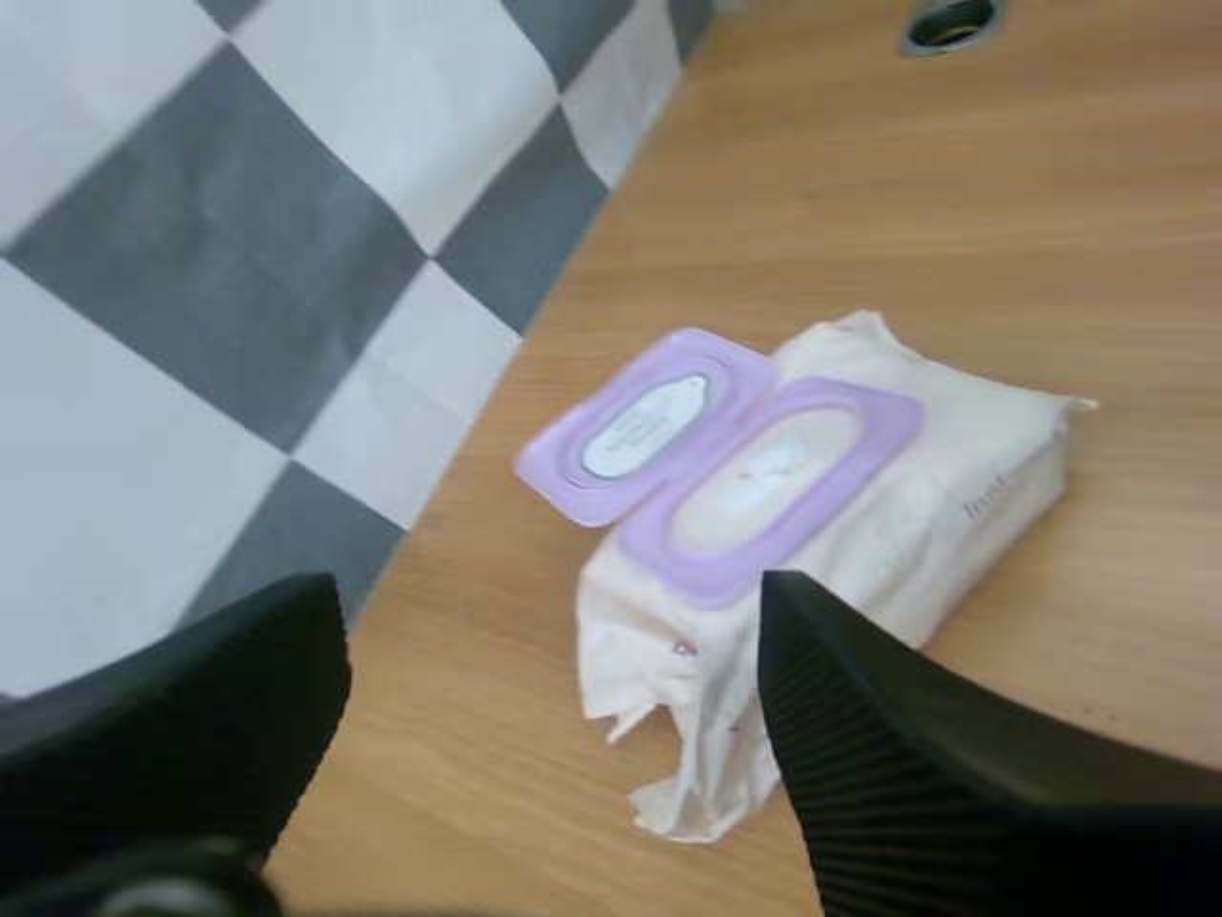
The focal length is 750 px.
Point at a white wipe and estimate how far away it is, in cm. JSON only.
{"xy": [978, 476], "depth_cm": 24.1}
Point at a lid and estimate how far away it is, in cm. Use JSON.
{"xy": [655, 421], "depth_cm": 31.8}
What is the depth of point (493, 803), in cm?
32.2
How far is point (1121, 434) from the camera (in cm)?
29.9
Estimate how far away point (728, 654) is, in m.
0.23
